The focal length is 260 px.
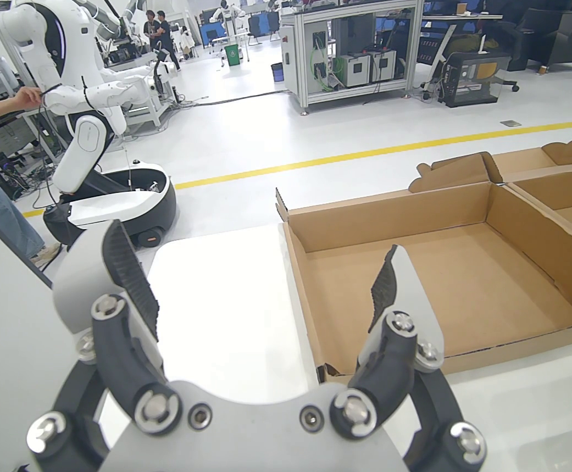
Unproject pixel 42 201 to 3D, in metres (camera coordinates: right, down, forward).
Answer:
(-2.229, -0.318, 2.098)

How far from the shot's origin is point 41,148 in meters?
2.901

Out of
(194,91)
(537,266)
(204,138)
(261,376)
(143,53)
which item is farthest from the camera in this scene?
(194,91)

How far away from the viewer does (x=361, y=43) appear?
292.1cm

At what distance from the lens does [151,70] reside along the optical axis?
100.8 cm

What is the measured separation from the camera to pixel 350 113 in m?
2.729

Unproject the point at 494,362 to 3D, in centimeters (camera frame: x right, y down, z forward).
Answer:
(20.2, 12.2, 26.4)

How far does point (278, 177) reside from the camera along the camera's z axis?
198.6 cm

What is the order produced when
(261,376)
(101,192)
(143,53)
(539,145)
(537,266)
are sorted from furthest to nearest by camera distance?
(143,53), (539,145), (101,192), (537,266), (261,376)

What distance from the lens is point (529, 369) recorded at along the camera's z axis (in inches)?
10.55

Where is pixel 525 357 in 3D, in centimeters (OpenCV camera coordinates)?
(24.4, 12.4, 27.5)

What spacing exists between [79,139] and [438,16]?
3097 mm

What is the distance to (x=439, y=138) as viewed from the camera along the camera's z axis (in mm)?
2169

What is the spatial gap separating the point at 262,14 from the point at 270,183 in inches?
216.65

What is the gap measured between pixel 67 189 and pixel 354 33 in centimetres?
312.2

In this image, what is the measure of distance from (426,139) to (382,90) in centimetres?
107.6

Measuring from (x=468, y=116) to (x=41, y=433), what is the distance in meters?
3.113

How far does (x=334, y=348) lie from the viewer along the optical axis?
0.301 m

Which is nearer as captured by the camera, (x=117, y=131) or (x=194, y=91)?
(x=117, y=131)

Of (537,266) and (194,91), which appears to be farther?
(194,91)

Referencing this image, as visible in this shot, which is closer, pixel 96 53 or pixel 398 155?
pixel 96 53

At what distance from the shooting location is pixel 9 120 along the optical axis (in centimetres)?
251.9

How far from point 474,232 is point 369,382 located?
441 millimetres
